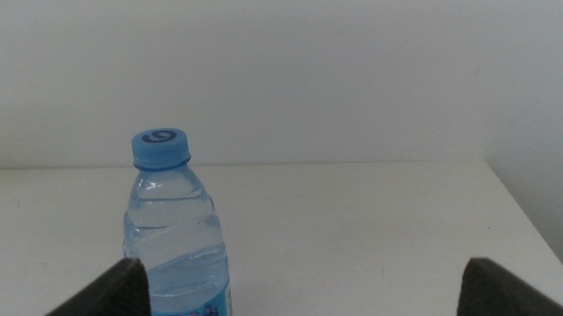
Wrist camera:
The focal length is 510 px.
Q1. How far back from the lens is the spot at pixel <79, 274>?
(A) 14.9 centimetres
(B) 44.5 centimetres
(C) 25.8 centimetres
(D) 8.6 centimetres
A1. B

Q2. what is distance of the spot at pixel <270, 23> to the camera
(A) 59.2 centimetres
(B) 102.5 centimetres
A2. A

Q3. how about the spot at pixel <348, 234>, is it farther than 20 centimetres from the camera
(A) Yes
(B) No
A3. A

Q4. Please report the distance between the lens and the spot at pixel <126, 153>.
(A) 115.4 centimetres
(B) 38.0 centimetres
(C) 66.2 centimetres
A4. C

